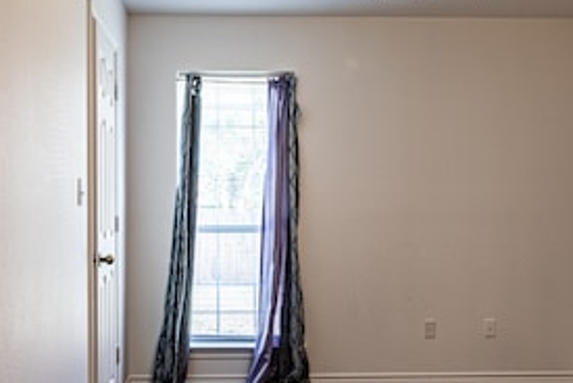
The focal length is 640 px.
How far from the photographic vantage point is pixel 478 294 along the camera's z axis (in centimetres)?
430

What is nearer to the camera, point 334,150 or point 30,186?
point 30,186

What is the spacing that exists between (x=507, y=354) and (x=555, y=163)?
1304mm

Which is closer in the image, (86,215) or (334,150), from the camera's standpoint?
(86,215)

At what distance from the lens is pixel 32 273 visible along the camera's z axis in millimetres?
1876

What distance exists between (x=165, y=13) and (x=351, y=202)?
5.67 ft

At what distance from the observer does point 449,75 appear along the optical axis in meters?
4.30

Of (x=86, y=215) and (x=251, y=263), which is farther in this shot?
(x=251, y=263)

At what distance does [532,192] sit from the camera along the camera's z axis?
171 inches

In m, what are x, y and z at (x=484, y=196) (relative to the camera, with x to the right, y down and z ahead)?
(1.30, 0.03, 4.32)

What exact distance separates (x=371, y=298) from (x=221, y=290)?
38.8 inches

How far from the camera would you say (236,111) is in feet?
13.7

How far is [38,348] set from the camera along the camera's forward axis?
1.95 m

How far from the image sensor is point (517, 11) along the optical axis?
4171 millimetres

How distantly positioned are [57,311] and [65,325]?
142 mm

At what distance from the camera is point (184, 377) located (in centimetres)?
396

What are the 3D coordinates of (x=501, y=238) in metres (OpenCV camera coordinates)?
(1.40, 0.31, 4.32)

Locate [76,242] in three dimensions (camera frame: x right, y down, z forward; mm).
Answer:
(-849, 205, 2497)

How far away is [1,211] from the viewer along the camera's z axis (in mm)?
1604

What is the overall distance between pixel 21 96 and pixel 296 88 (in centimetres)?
254

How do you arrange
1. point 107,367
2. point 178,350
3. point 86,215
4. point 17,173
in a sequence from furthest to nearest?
1. point 178,350
2. point 107,367
3. point 86,215
4. point 17,173

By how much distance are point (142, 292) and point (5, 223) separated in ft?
8.15

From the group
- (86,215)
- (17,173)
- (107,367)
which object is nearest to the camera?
(17,173)
